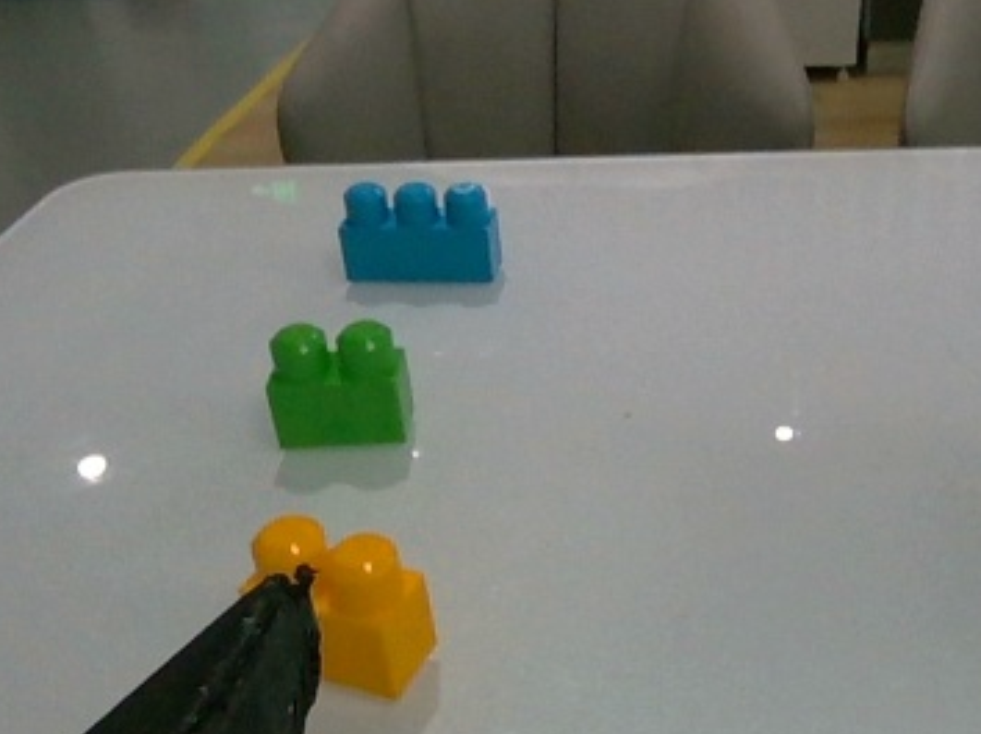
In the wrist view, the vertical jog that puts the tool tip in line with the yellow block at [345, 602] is 0.217 meters down.
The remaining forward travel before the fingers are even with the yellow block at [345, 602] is 0.218 meters.
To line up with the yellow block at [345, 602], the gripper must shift left.
